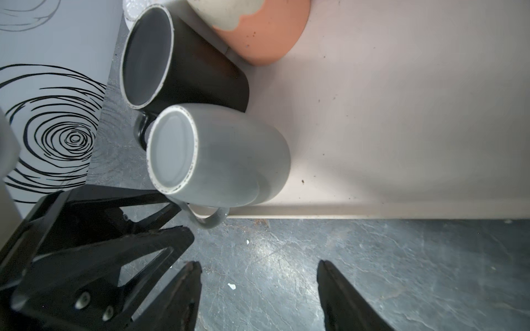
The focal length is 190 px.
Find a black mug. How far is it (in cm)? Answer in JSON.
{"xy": [172, 63], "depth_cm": 13.2}
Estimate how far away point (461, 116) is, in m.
0.12
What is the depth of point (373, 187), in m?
0.14
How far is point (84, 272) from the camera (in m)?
0.10
